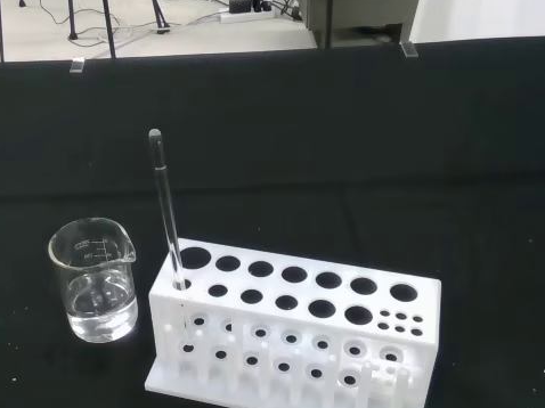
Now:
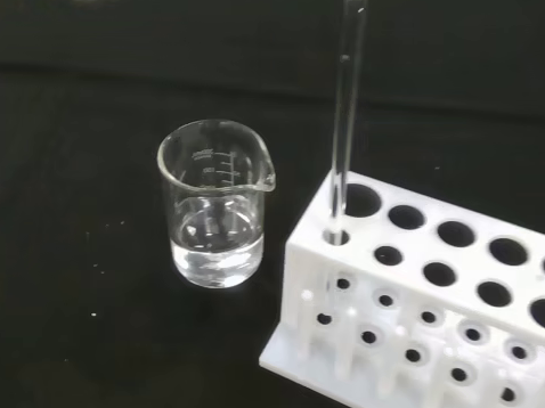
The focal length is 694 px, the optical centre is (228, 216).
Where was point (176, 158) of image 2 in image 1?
[62, 251]
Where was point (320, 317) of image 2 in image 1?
[185, 347]
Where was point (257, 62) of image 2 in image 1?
[115, 171]
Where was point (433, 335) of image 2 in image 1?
[264, 344]
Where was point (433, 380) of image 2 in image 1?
[262, 371]
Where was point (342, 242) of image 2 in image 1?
[186, 287]
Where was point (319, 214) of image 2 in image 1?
[167, 271]
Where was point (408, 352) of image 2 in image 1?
[249, 359]
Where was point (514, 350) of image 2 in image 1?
[319, 344]
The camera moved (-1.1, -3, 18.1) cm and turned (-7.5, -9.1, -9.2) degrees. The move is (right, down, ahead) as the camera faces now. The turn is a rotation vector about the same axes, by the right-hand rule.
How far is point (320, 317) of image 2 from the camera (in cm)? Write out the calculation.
In image 1: (185, 347)
Lens distortion: small
With the camera's turn undone = (185, 347) rotated by (7.5, 9.1, 9.2) degrees = (282, 255)
Disparity in y = 255 - 317 = -62 px
Pixels from centre = 255 - 216 = 39 px
Depth = (focal length * move down - pixels from centre * move ahead) / disparity = (694 * (-3) - 39 * 18.1) / (-62) = (-2082 - 705.9) / (-62) = -2787.9 / (-62) = 45.0 cm
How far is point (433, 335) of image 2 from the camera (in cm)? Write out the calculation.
In image 1: (264, 344)
Lens distortion: small
With the camera's turn undone = (264, 344) rotated by (7.5, 9.1, 9.2) degrees = (361, 266)
Disparity in x = 361 - 433 = -72 px
Pixels from centre = 361 - 228 = 133 px
Depth = (focal length * move right - pixels from centre * move ahead) / disparity = (694 * (-1.1) - 133 * 18.1) / (-72) = (-763.4 - 2407.3) / (-72) = -3170.7 / (-72) = 44.0 cm
